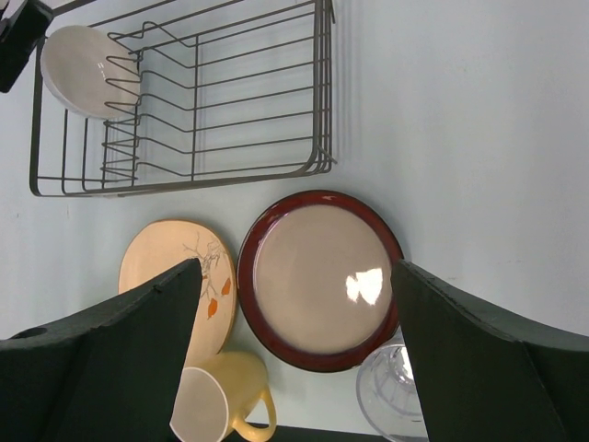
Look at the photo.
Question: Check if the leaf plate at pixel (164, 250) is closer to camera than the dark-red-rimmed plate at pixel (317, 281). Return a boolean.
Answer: false

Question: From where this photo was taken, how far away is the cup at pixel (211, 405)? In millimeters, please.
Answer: Approximately 358 millimeters.

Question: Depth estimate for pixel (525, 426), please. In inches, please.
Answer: About 2.6 inches from the camera.

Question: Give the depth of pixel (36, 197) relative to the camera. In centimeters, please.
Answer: That's 64.5 centimeters.

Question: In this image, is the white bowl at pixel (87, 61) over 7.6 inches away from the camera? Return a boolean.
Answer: true

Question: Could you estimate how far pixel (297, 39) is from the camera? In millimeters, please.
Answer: It's about 447 millimeters away.

